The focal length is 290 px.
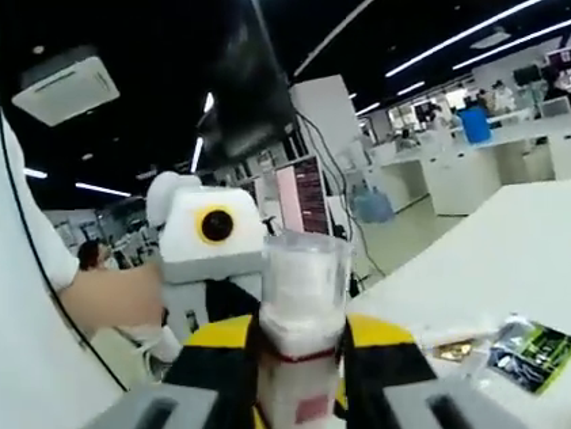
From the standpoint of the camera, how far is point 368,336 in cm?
9.0

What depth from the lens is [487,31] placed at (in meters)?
3.438

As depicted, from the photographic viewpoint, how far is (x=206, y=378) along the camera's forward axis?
0.219 ft

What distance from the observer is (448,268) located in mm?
621

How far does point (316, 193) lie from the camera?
2.410 feet

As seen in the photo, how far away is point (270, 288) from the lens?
99 millimetres

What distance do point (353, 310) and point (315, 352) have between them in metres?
0.594

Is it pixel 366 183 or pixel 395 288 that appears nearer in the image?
pixel 395 288

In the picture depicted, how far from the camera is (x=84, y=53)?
70.18 inches

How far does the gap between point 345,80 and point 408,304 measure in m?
5.303

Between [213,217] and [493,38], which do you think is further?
[493,38]

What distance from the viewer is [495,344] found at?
1.053ft

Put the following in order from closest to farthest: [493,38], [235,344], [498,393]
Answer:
[235,344]
[498,393]
[493,38]

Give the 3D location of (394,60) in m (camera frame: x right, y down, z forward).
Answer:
(2.034, -2.883, 4.514)

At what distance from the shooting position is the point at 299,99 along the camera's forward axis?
4.596 metres

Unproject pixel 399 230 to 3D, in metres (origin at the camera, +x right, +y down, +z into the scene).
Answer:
(1.322, 0.197, 3.134)

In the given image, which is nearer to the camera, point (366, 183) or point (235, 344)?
point (235, 344)

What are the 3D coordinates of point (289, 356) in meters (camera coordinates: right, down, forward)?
(0.001, 0.052, 0.095)

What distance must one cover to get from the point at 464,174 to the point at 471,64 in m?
3.670

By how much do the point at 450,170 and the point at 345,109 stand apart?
8.758 feet

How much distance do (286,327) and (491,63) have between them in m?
6.274

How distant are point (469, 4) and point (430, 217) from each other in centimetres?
320.2

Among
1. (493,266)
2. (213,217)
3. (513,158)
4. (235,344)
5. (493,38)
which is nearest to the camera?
(235,344)
